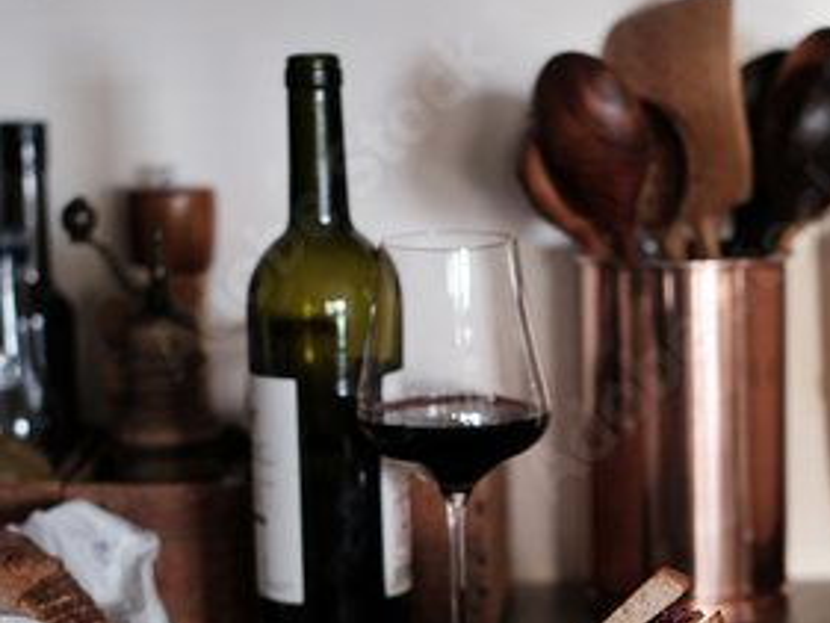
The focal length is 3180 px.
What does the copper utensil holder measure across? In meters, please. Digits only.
0.10

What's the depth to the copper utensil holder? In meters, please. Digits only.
1.66

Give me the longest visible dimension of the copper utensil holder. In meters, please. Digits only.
0.18

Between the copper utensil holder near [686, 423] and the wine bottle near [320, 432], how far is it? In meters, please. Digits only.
0.24

